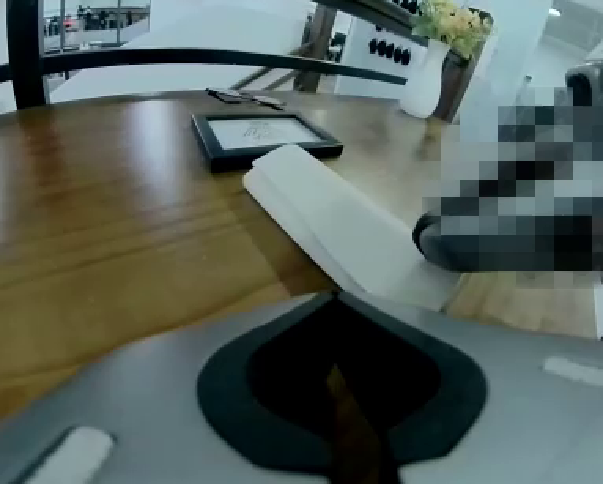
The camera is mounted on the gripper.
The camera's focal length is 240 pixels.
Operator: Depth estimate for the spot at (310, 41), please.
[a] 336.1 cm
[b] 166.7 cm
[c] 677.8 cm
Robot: [b] 166.7 cm
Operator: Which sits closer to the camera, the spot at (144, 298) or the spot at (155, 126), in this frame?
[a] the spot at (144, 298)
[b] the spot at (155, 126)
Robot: [a] the spot at (144, 298)
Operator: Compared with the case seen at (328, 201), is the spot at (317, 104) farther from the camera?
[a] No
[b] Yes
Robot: [b] Yes
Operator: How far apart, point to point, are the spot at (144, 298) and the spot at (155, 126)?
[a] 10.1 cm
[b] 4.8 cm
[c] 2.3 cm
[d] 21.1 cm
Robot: [d] 21.1 cm
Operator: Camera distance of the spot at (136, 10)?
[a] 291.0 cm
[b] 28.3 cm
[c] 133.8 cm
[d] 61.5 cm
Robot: [a] 291.0 cm
